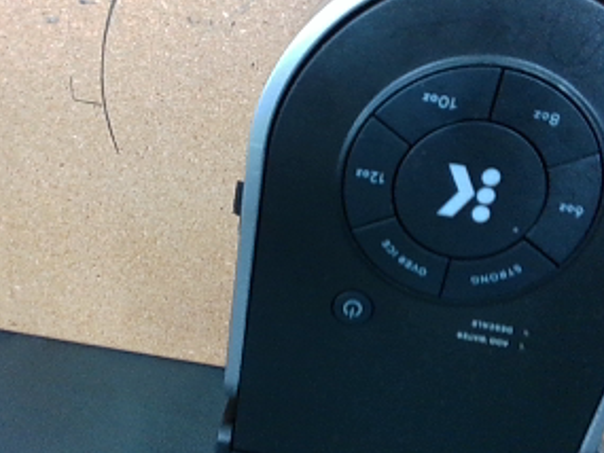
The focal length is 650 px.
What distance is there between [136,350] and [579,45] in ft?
1.724

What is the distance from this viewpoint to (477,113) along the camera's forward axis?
0.161 m

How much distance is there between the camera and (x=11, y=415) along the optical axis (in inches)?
20.38

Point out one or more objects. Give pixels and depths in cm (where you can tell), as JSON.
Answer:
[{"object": "wooden table", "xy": [81, 180], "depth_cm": 53.3}, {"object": "thin black cable", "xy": [102, 60]}]

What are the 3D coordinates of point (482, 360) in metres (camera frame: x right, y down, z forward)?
(0.053, 0.040, 0.192)

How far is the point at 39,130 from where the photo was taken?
51.7 cm

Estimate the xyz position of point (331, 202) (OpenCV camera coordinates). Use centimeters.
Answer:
(0.8, -0.7, 17.7)

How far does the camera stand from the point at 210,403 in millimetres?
559

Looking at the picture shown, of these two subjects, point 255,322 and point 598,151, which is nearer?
point 598,151

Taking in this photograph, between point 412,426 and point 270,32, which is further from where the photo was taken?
point 270,32

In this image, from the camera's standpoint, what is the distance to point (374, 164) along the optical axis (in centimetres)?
17.0

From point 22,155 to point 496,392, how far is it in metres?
0.451

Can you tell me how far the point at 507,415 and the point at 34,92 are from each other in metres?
0.437

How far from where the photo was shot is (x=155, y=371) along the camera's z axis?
0.585m

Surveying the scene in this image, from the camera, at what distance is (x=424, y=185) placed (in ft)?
0.559

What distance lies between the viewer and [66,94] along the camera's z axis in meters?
0.501

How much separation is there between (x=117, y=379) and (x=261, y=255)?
43.1cm

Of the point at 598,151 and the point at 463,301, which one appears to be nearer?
the point at 598,151
